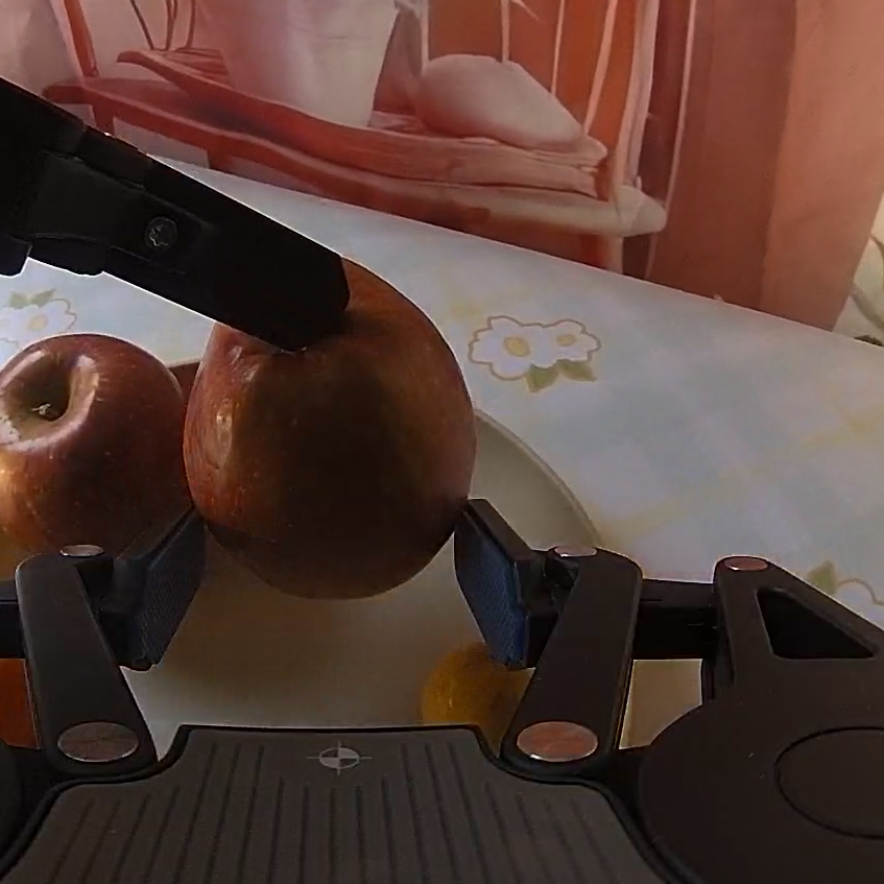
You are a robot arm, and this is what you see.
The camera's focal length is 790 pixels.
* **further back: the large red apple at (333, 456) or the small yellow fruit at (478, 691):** the small yellow fruit
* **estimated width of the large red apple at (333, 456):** 4.7 centimetres
